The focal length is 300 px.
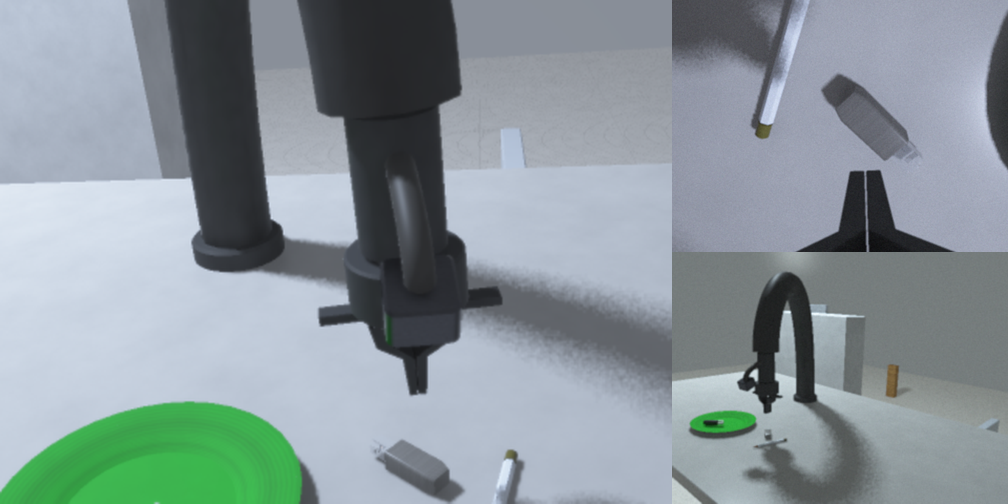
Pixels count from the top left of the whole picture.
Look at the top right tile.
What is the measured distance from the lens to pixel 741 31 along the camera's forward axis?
0.148 meters

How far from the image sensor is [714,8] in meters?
0.145

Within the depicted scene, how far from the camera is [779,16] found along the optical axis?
14.3 cm

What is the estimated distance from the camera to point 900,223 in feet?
0.631

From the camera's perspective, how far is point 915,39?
142 millimetres

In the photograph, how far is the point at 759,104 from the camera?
16.5 cm

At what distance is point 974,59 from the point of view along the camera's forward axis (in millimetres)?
143

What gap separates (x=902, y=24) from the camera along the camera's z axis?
0.139m

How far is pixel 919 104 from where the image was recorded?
0.157m
